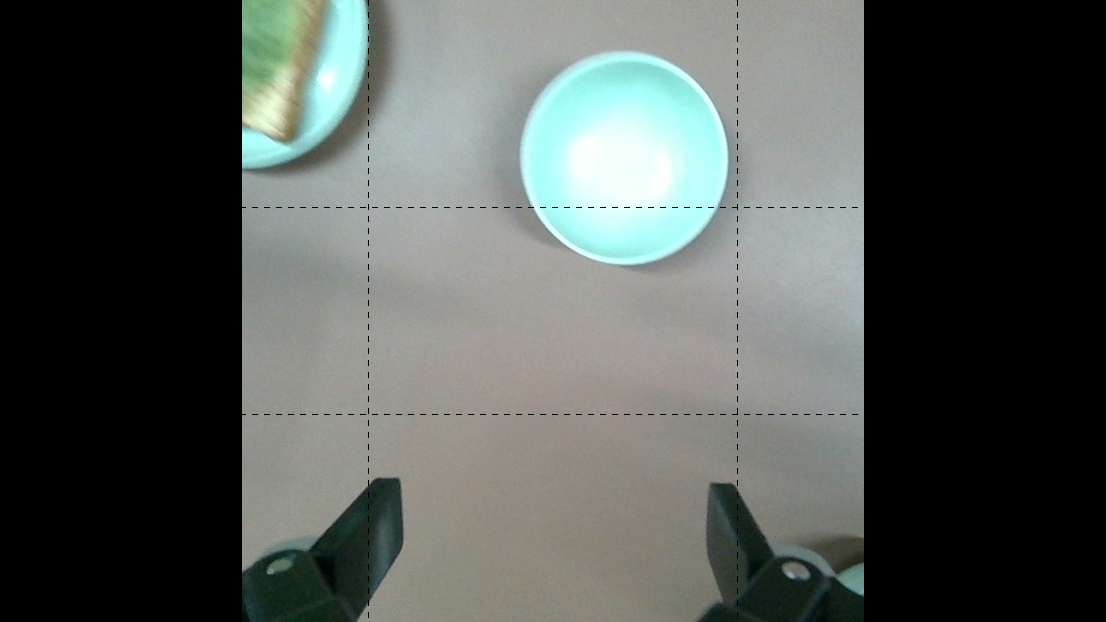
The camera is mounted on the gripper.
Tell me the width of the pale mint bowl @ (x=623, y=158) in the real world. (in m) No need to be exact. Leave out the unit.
0.14
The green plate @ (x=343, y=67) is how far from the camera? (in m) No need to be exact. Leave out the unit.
0.38
